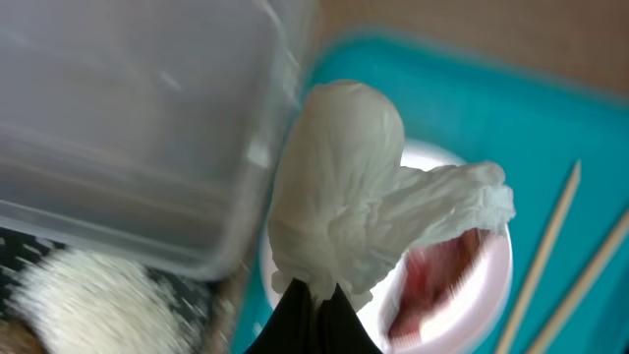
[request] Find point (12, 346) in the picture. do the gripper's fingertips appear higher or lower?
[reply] Higher
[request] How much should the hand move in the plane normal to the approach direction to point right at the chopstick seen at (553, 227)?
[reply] Right 19.1 cm, down 7.5 cm
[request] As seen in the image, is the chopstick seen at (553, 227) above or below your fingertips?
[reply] Above
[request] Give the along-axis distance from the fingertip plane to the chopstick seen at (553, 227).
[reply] About 14.0 cm
